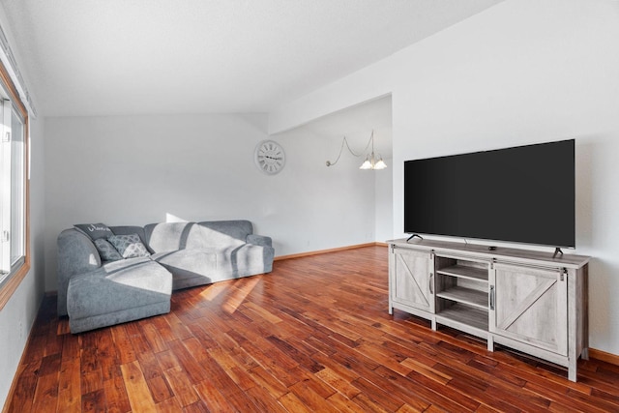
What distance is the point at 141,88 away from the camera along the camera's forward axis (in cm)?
360

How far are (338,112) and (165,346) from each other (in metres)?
3.37

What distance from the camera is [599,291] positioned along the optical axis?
88.5 inches

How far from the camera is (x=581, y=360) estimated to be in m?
2.26

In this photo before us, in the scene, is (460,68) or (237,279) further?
(237,279)

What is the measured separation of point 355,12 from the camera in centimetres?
254

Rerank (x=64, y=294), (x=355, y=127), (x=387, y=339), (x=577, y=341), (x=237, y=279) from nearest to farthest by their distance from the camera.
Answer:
(x=577, y=341), (x=387, y=339), (x=64, y=294), (x=237, y=279), (x=355, y=127)

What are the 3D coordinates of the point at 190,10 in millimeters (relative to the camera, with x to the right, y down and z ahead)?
(-843, -1385, 2234)

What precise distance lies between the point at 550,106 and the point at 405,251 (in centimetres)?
164

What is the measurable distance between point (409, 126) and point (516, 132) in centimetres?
104

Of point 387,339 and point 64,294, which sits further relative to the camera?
point 64,294

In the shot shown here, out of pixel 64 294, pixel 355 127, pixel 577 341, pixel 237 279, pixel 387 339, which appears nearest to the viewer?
pixel 577 341

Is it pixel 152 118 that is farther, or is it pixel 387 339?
pixel 152 118

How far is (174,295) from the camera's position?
4.08m

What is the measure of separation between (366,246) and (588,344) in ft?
17.2

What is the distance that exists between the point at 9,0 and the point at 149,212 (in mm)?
3445

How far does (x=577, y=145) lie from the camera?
7.64 feet

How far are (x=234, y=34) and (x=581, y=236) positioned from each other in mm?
3123

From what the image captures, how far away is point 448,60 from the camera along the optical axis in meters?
3.01

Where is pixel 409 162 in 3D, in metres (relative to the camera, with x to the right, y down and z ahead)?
(1.01, -0.44, 3.19)

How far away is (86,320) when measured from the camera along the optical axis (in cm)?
292

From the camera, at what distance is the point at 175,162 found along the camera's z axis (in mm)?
5168

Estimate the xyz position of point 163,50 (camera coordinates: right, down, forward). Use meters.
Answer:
(-1.26, -1.35, 2.74)
